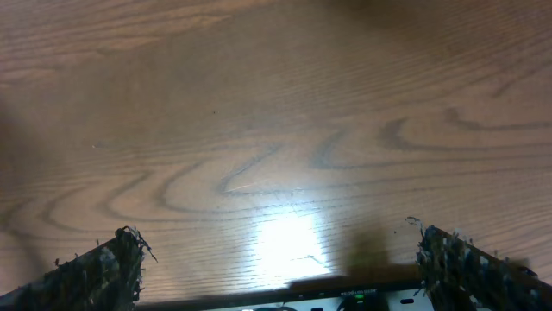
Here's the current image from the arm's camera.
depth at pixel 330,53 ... 0.35 meters
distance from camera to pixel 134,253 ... 0.09 meters
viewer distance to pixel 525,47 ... 0.32 meters
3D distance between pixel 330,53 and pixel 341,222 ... 0.22 meters
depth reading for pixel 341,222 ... 0.37 meters
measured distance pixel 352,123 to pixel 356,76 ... 0.06 meters
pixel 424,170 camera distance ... 0.35 meters
